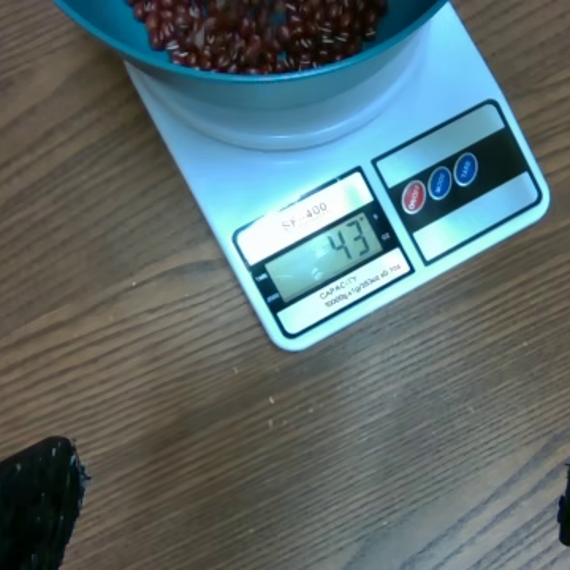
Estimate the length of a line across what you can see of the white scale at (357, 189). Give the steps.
Actual size: about 15.0 cm
Edge pixels: (204, 213), (485, 64)
Apparent size = sqrt((485 - 204)^2 + (213 - 64)^2) = 318 px
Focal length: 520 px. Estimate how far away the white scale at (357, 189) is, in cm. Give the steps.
Distance from the camera = focal length * actual size / apparent size = 520 * 15.0 / 318 = 24.5 cm
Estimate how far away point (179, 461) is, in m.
0.243
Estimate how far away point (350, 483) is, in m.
0.246
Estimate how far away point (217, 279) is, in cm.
25.1
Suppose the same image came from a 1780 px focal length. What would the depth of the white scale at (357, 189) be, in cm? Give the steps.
Distance from the camera = focal length * actual size / apparent size = 1780 * 15.0 / 318 = 84.0 cm
